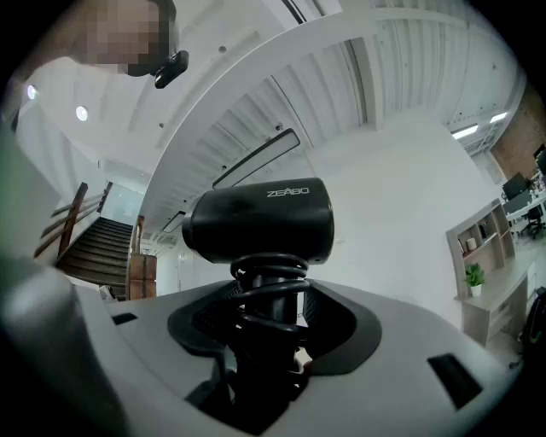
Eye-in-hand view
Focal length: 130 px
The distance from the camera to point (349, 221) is 46 in.
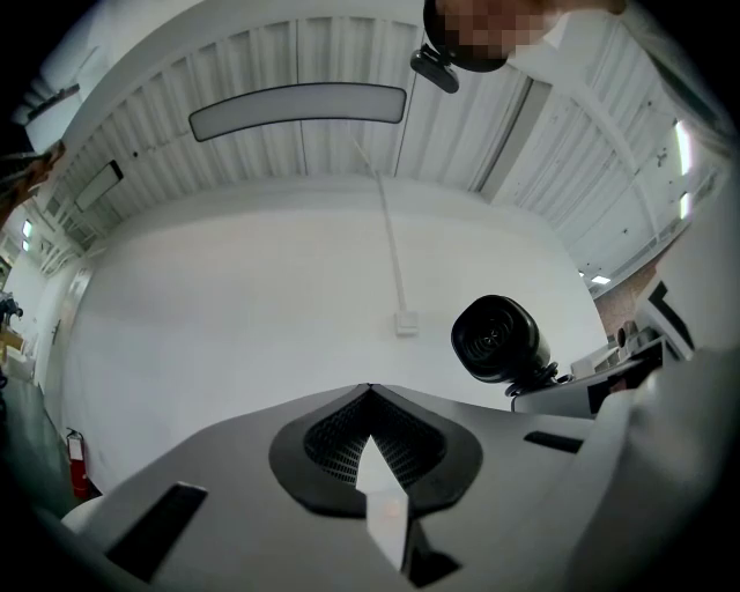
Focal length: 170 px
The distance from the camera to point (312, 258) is 30 in.
